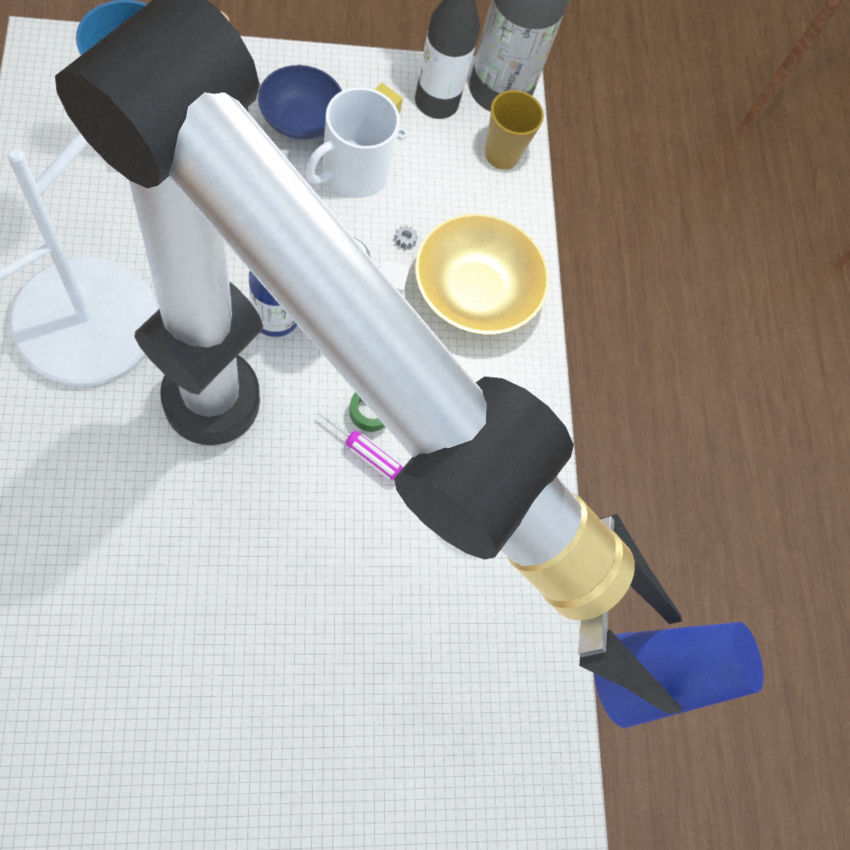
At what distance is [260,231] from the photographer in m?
0.55

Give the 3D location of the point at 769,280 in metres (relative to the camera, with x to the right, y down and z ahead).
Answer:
(0.728, -0.304, 1.977)

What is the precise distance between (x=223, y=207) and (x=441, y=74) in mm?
686

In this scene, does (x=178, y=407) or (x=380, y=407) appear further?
(x=178, y=407)

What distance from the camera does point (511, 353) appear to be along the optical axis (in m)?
1.13

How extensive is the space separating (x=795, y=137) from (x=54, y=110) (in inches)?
64.65

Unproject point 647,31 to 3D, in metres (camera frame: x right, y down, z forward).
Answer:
(0.515, -0.911, 2.168)

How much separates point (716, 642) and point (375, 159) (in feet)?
2.23

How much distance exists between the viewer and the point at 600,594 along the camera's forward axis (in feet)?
2.09

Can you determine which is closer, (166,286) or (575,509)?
(575,509)

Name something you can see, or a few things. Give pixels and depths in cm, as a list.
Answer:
- mug [360,127]: 117.0 cm
- gear [405,241]: 114.3 cm

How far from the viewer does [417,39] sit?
81.18 inches

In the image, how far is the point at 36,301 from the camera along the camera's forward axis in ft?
3.43

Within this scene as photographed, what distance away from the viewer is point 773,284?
6.482 feet

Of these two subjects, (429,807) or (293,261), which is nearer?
(293,261)

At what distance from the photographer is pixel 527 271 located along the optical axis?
1.15 meters

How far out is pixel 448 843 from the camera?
3.044 ft

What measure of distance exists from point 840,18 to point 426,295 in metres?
1.76
